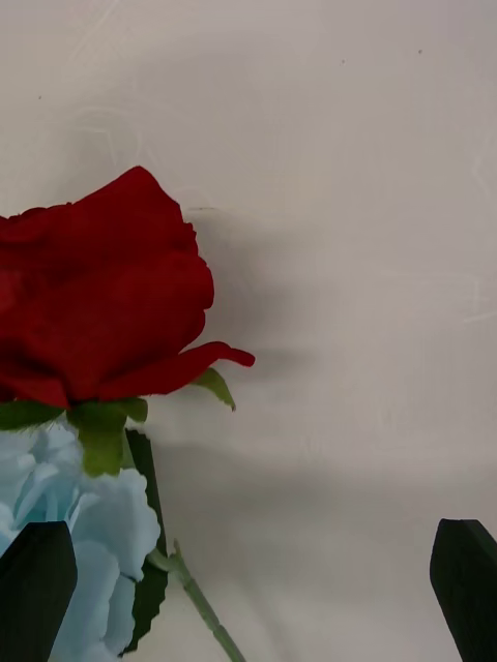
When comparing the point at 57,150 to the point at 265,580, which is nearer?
the point at 57,150

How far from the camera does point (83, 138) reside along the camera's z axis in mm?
137

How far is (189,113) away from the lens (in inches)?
5.06

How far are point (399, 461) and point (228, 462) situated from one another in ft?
0.219

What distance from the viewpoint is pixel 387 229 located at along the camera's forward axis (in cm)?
12.8

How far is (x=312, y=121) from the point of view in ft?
0.403

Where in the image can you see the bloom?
(98,295)

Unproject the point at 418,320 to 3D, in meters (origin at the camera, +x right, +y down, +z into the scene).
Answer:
(0.059, -0.004, 0.135)

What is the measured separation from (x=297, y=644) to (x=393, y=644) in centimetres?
4.4

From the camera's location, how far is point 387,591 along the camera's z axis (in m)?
0.173

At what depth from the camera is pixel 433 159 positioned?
0.120 m

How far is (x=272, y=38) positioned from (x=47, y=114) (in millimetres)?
78

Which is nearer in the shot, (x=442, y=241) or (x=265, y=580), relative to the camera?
(x=442, y=241)

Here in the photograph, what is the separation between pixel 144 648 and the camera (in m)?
0.215

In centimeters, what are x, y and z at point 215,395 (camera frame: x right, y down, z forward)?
(-1.1, 2.5, 15.9)

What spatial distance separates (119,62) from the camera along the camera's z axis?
127mm

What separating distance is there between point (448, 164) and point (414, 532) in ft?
0.449
